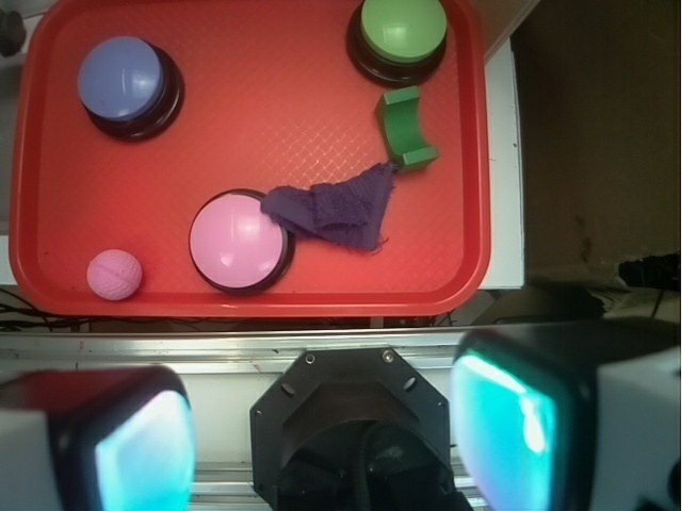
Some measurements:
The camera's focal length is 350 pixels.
Depth of the crumpled purple cloth from the viewer? Roughly is fine. The depth at the crumpled purple cloth is 27 cm.
Depth of the red tray from the viewer? Roughly is fine. The depth at the red tray is 29 cm.
Depth of the lavender-blue button located at x=124, y=80 from the viewer? Roughly is fine. The depth at the lavender-blue button located at x=124, y=80 is 26 cm.
Depth of the pink button located at x=238, y=241 from the viewer? Roughly is fine. The depth at the pink button located at x=238, y=241 is 25 cm.
Depth of the small light-pink dimpled ball from the viewer? Roughly is fine. The depth at the small light-pink dimpled ball is 26 cm.
Depth of the pale green button located at x=399, y=33 from the viewer? Roughly is fine. The depth at the pale green button located at x=399, y=33 is 27 cm.
How wide do my fingers need to spread to hold the small light-pink dimpled ball? Roughly is fine. The breadth of the small light-pink dimpled ball is about 4 cm.
Compute the norm of the vector from the crumpled purple cloth located at x=336, y=207 to the lavender-blue button located at x=124, y=80. Roughly is fine. The crumpled purple cloth and the lavender-blue button located at x=124, y=80 are 19 cm apart.
